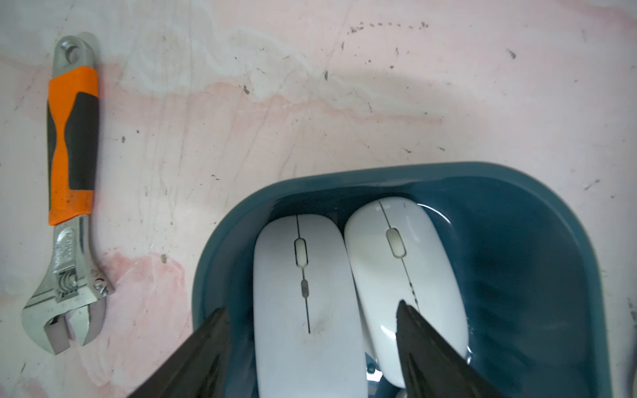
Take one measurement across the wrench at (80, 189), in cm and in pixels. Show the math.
Physical size ≈ 18.8 cm
Edge pixels: (61, 351), (95, 70)
Apparent size = √((95 − 61)² + (351 − 70)²) = 283 px
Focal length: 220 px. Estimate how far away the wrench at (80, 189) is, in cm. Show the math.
Depth = focal length × physical size ÷ apparent size = 220 × 18.8 ÷ 283 = 14.6 cm
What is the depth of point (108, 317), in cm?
16.3
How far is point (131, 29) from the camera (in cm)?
16.1
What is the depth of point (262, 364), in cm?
10.5
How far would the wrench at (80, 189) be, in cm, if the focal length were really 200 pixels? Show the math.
Depth = focal length × physical size ÷ apparent size = 200 × 18.8 ÷ 283 = 13.3 cm
